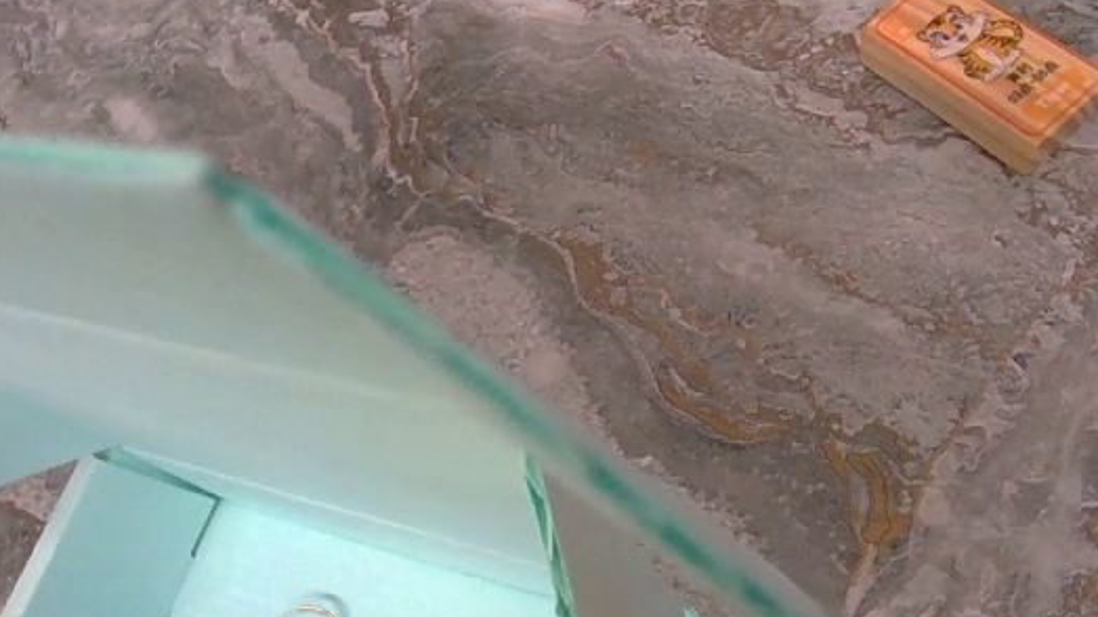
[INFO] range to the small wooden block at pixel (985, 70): 214 mm.
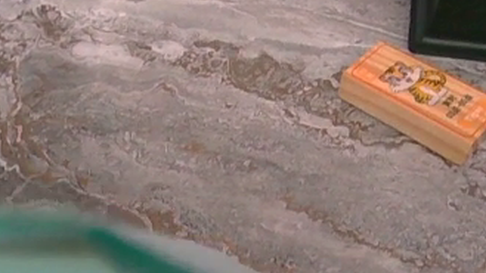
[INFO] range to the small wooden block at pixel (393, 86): 236 mm.
